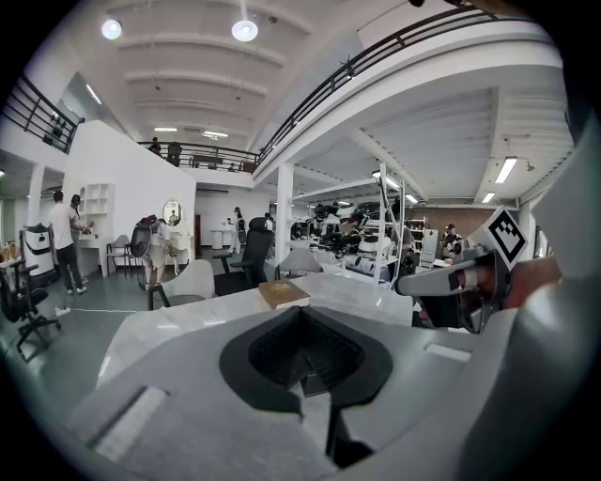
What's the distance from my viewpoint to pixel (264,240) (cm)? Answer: 155.0 cm from the camera.
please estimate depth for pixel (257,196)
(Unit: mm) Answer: Pixel (257,196) sits about 5885 mm away.
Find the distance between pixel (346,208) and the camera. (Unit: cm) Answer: Roughly 178.6 cm from the viewpoint.
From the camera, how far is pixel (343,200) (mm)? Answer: That's 2488 mm.
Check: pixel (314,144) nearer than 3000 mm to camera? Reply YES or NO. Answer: YES
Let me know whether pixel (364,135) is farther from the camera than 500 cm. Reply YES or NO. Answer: NO
